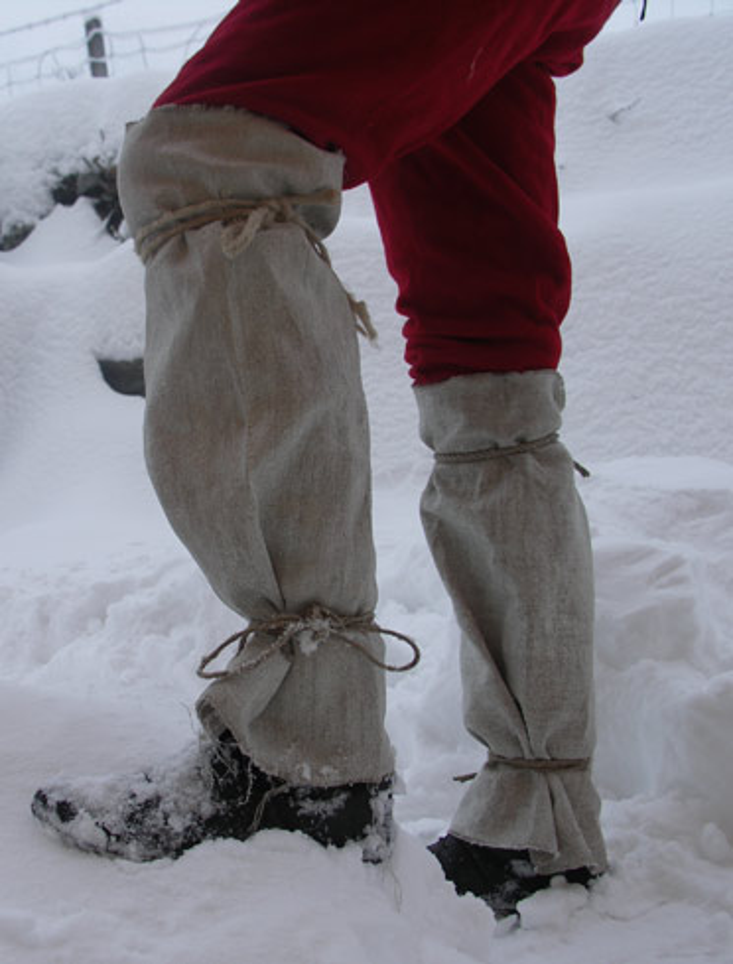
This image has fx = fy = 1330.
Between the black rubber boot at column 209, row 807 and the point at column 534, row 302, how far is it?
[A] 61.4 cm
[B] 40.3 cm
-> [A] 61.4 cm
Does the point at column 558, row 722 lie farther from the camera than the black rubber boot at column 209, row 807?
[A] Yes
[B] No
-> [A] Yes
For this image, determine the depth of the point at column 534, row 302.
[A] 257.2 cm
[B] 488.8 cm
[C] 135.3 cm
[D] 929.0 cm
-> [C] 135.3 cm
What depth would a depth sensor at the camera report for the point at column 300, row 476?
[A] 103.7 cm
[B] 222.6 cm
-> [A] 103.7 cm
